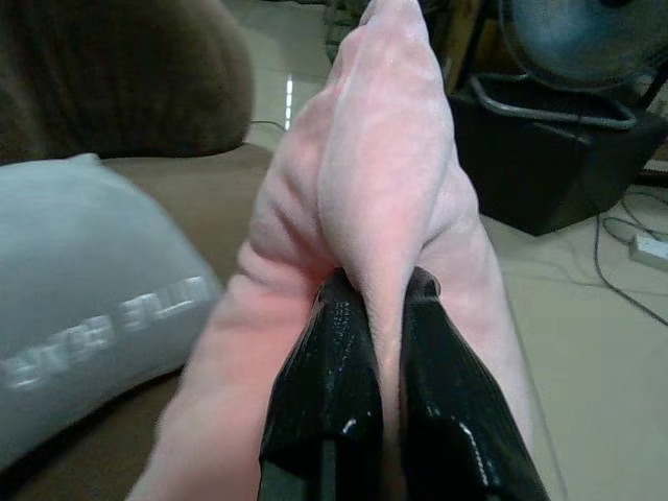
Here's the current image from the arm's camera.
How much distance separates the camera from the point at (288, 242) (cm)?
11.8 cm or so.
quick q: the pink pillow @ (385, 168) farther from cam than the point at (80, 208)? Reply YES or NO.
NO
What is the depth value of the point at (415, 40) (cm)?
Maybe 11.3 cm.
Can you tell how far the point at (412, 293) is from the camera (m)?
About 0.079 m.
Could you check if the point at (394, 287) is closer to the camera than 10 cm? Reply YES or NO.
YES
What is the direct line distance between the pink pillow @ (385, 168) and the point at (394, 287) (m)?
Roughly 0.030 m in a straight line.
